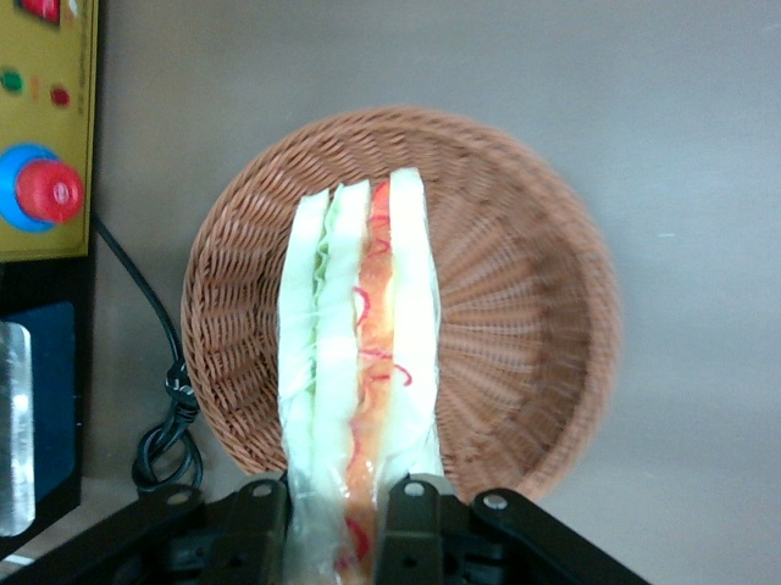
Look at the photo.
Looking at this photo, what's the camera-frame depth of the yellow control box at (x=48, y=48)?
31.3 centimetres.
